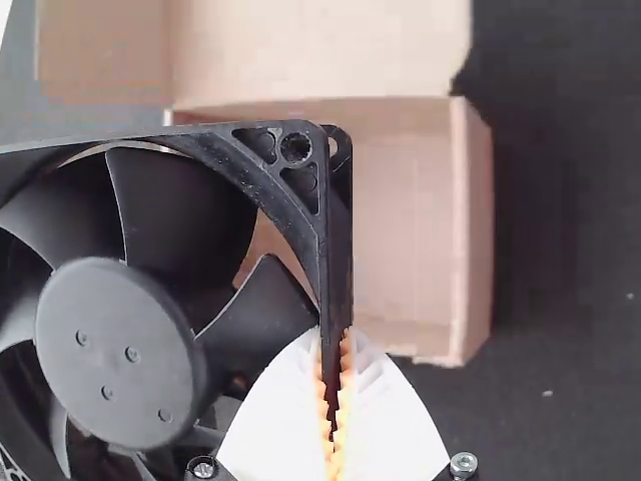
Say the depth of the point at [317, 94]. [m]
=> Close to 0.262 m.
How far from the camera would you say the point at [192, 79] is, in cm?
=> The depth is 29.6 cm.
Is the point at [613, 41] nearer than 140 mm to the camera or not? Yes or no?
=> no
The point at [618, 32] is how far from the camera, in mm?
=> Looks like 276 mm.
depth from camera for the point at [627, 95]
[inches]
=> It's about 10.9 in away.
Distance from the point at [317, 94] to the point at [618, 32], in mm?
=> Looks like 200 mm.
